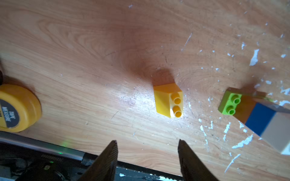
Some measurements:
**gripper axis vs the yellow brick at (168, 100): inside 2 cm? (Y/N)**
N

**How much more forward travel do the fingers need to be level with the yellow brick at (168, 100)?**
0.033 m

